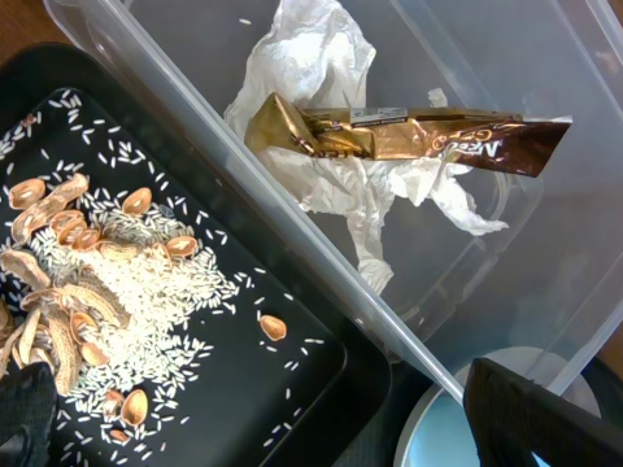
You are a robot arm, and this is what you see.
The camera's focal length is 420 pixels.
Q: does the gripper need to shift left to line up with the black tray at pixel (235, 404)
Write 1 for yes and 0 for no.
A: 1
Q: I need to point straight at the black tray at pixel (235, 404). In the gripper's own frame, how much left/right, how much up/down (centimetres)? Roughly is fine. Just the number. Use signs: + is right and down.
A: (-2, 15)
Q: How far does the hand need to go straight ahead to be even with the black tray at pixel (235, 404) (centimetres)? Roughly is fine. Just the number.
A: 12
